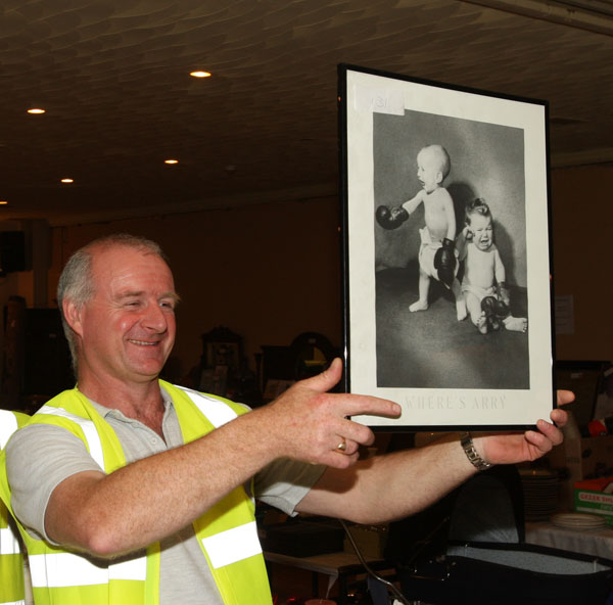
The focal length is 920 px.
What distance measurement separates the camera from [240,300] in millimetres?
10844

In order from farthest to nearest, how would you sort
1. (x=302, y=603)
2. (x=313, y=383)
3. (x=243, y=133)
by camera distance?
(x=243, y=133), (x=302, y=603), (x=313, y=383)

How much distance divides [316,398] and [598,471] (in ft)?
10.9

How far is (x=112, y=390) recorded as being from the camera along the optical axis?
1.92 metres

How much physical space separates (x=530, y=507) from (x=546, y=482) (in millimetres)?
124

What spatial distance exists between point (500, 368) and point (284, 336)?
8733 millimetres

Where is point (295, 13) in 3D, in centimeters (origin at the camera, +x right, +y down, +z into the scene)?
(-5, -139, 442)

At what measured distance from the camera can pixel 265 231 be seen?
416 inches

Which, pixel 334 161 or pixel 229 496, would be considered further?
pixel 334 161

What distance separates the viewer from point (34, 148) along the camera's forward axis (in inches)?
303

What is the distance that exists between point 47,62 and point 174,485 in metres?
4.47

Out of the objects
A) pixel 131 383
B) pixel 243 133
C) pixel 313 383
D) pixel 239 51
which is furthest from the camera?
pixel 243 133

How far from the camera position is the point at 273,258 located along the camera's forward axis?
10492 millimetres

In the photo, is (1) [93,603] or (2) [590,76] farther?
(2) [590,76]

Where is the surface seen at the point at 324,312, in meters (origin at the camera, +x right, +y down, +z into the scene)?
(0.19, 0.10, 9.75)

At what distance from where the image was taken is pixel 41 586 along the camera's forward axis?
5.53 feet

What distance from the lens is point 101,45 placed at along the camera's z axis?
4930 mm

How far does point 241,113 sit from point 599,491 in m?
3.71

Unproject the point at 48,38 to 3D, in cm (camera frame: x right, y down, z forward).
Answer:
(-136, -139, 484)

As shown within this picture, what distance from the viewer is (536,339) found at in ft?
5.13

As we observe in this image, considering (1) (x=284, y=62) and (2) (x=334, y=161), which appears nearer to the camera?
(1) (x=284, y=62)

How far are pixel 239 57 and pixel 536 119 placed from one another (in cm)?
373

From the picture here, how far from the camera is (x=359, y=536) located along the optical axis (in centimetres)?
353
